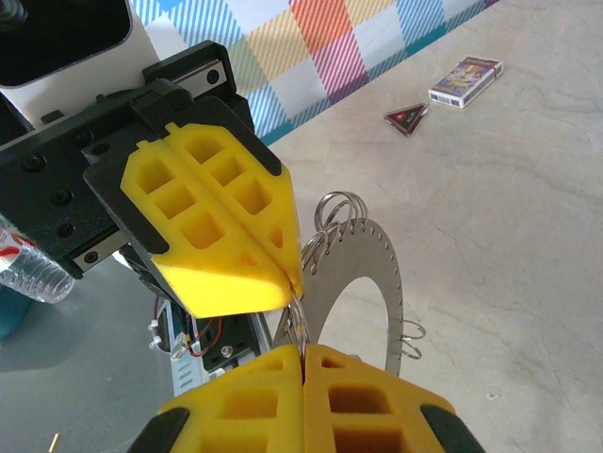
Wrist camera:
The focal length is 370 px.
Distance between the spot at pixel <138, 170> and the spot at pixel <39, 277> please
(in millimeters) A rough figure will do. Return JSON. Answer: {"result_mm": 634}
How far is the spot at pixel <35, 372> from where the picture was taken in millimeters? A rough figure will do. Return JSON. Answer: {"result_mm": 561}
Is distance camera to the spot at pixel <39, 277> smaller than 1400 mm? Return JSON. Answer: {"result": true}
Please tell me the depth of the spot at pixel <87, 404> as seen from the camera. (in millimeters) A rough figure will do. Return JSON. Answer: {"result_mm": 481}
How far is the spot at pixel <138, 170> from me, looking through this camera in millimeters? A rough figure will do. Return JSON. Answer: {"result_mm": 112}
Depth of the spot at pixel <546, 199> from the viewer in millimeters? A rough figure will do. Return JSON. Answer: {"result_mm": 389}
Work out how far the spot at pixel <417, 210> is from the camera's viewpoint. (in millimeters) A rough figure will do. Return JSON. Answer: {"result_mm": 451}
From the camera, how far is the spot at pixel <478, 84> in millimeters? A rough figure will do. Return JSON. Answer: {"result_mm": 514}
